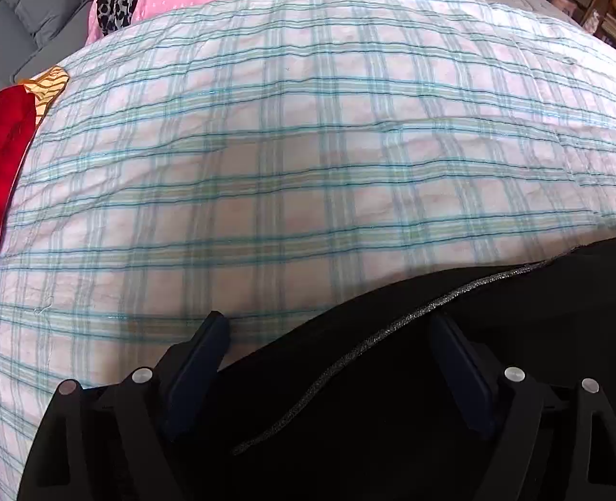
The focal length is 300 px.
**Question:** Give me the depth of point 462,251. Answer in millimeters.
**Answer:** The depth is 120 millimeters.

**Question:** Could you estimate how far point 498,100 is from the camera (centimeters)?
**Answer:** 15.2 centimeters from the camera.

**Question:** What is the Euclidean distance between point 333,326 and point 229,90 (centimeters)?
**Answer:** Just about 14.5 centimeters.

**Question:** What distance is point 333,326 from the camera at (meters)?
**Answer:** The depth is 0.113 meters.

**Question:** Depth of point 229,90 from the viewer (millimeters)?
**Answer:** Looks like 156 millimeters.

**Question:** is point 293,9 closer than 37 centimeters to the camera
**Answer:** yes

